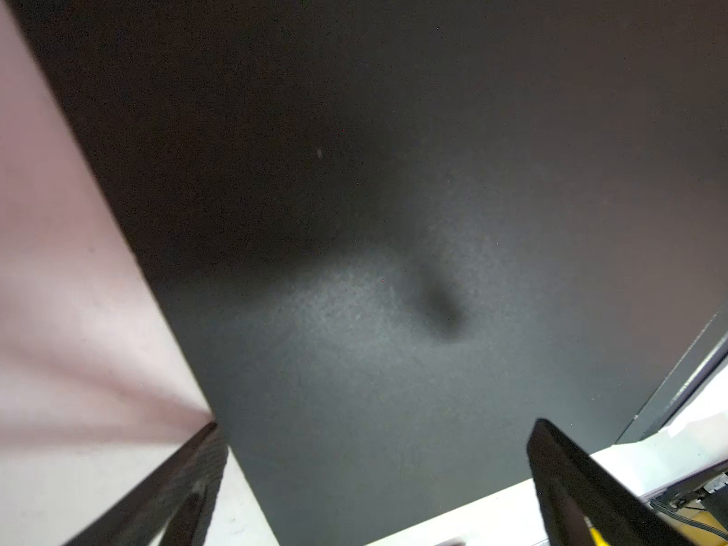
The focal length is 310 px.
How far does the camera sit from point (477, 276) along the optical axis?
9.4cm

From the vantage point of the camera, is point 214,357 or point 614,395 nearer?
point 214,357

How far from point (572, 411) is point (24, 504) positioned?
0.233 m

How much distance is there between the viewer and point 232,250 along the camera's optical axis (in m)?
0.068

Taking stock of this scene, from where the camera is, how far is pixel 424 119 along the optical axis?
0.212ft

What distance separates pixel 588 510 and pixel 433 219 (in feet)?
0.237

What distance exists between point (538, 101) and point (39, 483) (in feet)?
0.533

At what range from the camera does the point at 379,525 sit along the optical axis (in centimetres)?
17.9

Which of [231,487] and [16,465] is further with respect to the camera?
[231,487]

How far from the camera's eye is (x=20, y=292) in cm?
6.1

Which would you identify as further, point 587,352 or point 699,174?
point 587,352

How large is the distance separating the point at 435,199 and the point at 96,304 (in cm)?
7.9

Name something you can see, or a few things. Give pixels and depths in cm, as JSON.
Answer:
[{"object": "folder", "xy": [358, 189], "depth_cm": 6.9}, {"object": "table", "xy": [27, 237], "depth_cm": 5.7}]

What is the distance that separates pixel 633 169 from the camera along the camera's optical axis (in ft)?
0.289

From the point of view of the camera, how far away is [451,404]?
0.428ft

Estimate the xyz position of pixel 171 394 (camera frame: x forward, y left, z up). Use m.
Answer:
(0.085, 0.053, -0.031)

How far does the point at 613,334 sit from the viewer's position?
0.138 meters

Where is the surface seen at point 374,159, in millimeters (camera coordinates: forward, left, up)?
(66, -2, 23)
